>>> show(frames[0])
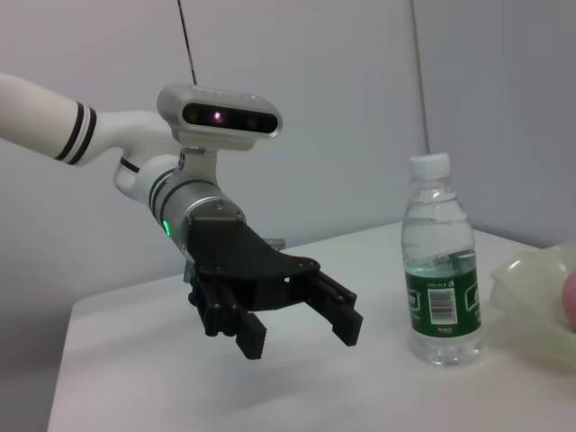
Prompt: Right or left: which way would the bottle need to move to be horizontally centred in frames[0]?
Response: left

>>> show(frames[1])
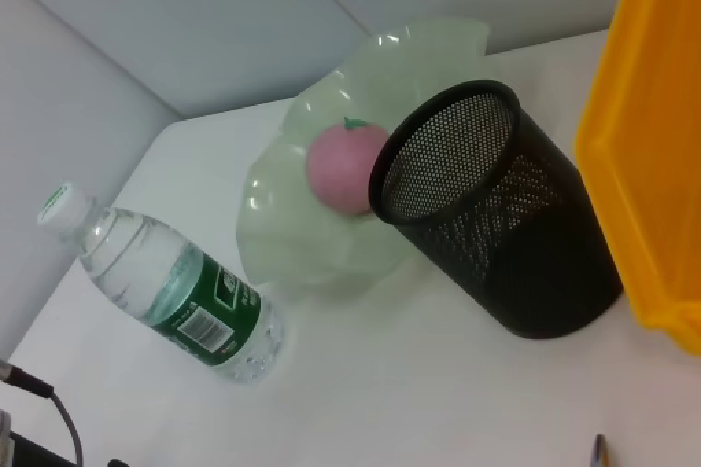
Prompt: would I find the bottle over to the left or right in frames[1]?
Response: left

